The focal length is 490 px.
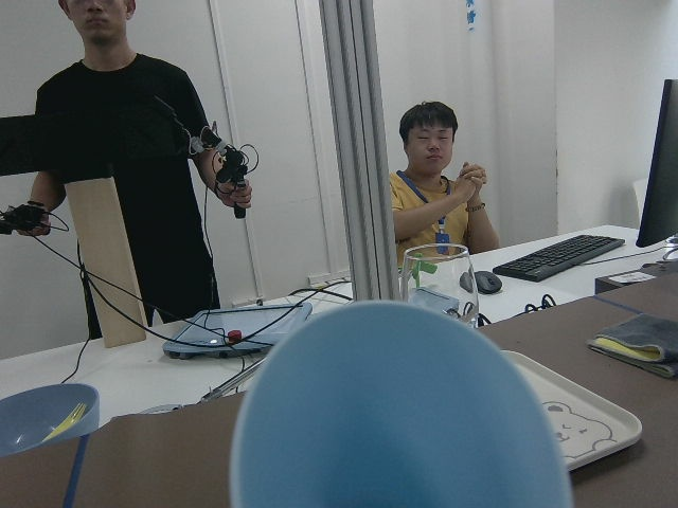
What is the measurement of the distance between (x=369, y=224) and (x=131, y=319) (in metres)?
0.753

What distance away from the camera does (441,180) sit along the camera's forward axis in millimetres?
1745

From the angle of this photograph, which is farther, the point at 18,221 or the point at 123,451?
the point at 18,221

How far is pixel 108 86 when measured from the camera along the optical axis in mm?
1323

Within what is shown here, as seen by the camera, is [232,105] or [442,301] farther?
[232,105]

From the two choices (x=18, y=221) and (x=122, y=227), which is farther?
(x=18, y=221)

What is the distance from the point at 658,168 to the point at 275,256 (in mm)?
1885

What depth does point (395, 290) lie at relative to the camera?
26.40 inches

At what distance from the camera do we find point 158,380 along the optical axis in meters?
0.949

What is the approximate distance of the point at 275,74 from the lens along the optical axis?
235.3 cm

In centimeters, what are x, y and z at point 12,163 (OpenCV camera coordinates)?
(-68.8, -19.7, 103.1)

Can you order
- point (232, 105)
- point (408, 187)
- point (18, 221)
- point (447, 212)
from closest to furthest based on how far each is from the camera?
point (18, 221), point (447, 212), point (408, 187), point (232, 105)

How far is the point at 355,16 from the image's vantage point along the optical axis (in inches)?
23.00

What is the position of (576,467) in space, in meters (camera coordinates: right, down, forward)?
(0.211, 0.188, 0.438)

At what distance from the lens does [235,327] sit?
1.090m

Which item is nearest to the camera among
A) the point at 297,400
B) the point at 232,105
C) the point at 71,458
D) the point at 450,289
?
the point at 297,400

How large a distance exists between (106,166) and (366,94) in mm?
744

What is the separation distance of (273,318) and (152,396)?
0.320 meters

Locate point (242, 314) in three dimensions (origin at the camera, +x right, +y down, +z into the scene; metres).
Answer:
(-0.231, 0.138, 1.169)

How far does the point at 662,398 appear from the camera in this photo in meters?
0.528

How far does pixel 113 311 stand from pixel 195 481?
75.2 centimetres

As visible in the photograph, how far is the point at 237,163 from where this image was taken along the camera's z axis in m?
1.244

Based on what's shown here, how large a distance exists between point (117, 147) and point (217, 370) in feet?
1.781
